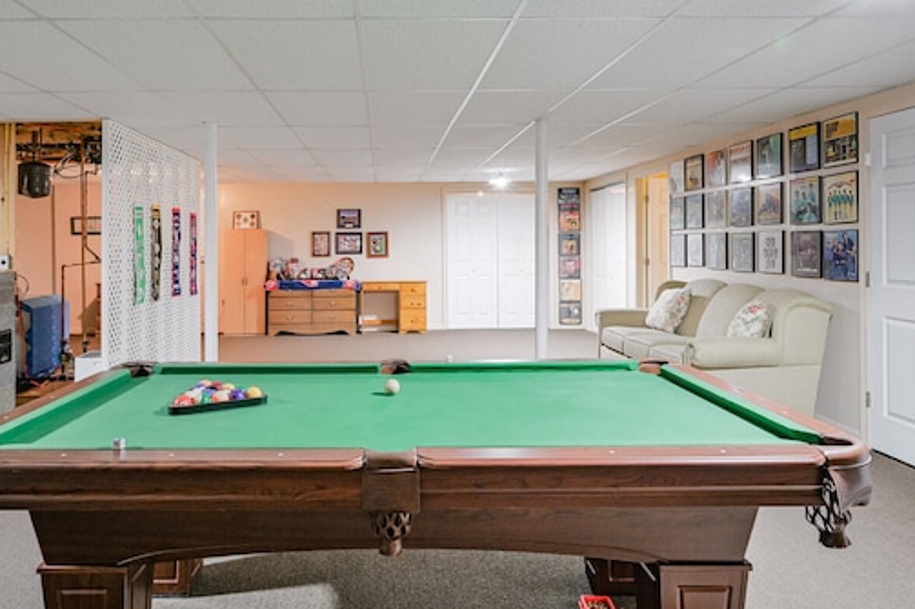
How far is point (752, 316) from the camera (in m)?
4.512
